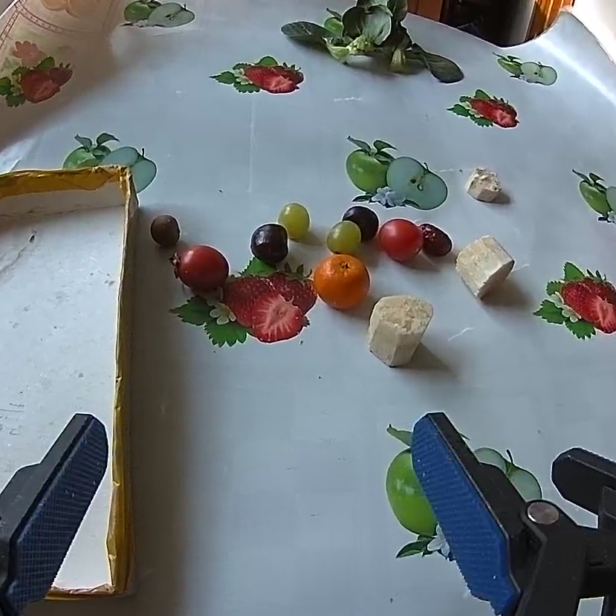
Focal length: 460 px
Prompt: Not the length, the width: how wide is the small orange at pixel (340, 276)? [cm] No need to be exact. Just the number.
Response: 4

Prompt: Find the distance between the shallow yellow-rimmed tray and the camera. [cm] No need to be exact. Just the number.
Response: 32

